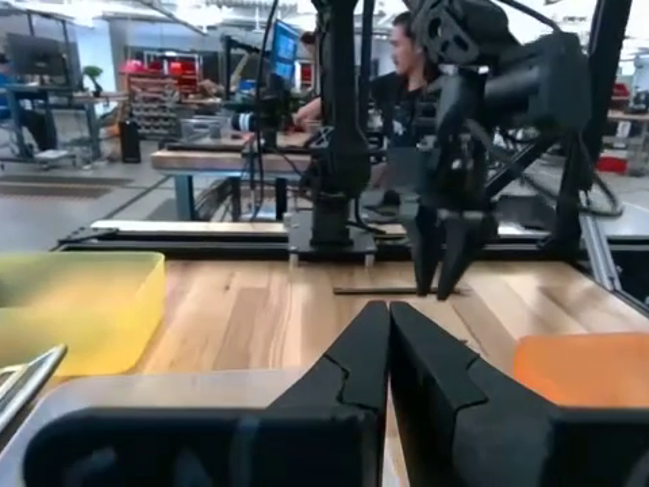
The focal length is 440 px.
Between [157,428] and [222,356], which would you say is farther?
[222,356]

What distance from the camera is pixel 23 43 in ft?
14.789

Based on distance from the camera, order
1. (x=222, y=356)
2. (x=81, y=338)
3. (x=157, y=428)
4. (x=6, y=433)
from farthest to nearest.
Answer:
(x=222, y=356) → (x=81, y=338) → (x=6, y=433) → (x=157, y=428)

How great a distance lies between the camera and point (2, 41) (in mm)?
4506

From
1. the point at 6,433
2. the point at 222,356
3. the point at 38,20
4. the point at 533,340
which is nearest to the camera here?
the point at 6,433

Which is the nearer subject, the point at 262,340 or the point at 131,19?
the point at 262,340

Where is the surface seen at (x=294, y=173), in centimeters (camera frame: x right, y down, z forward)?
(-11.0, -25.9, 164.8)

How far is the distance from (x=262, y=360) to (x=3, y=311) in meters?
0.203

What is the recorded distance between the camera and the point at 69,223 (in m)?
3.362

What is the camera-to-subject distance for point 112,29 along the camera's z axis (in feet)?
15.058

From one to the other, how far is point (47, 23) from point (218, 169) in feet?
13.615

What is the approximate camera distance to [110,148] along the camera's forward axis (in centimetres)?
527.1

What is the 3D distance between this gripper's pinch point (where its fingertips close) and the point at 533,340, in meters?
0.246

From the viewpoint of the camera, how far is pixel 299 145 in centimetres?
170.0

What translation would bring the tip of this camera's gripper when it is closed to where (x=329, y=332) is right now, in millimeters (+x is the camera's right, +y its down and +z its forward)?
(-12, 71, 342)

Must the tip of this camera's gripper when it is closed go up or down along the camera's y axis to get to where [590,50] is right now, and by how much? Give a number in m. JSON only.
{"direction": "up", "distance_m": 0.274}

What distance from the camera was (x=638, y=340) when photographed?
1.026ft

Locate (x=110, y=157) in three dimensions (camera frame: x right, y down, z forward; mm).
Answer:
(-2520, -1013, 5344)

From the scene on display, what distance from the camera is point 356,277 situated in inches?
22.75

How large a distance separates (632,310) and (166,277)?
0.576 m

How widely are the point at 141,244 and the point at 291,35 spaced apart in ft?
8.595

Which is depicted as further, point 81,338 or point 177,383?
point 81,338

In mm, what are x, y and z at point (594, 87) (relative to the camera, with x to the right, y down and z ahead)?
(363, -210, 562)

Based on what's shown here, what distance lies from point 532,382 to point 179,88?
5.167m

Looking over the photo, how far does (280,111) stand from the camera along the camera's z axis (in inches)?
64.03

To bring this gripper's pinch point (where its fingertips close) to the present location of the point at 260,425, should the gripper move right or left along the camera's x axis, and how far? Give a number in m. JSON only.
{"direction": "left", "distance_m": 0.023}

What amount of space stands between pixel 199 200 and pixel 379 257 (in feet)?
4.319
